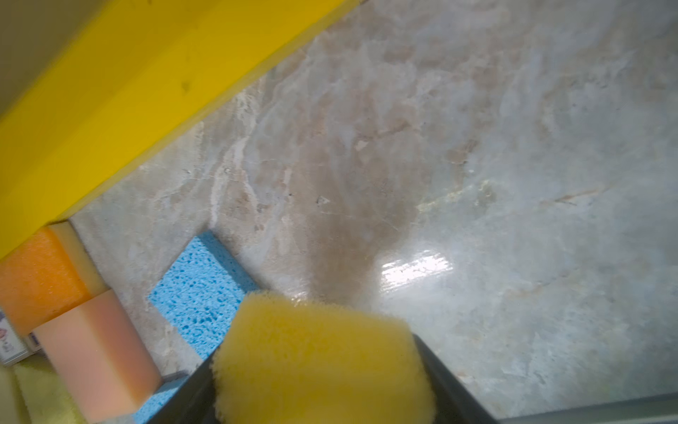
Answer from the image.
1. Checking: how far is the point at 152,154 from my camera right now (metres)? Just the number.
0.186
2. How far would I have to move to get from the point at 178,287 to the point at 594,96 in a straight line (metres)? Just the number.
0.283
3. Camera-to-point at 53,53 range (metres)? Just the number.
0.173
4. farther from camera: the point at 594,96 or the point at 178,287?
point at 178,287
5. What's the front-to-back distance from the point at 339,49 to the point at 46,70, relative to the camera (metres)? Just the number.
0.035
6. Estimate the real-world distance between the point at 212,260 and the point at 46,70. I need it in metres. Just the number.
0.184
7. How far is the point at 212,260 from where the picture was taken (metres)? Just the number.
0.175
